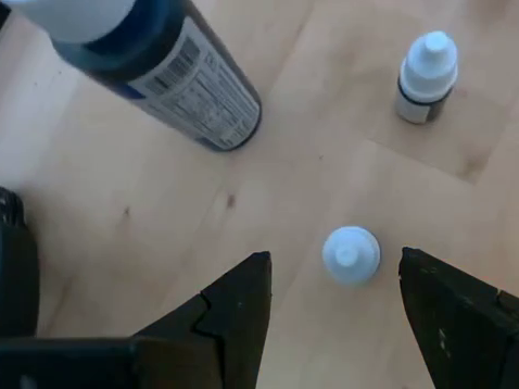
To line the gripper up with the small bottle located at <429, 73>, it should move 2.9 cm to the right and 5.4 cm up.
Along the tool axis, the small bottle located at <429, 73> sits beyond the tool tip by 1.6 cm.
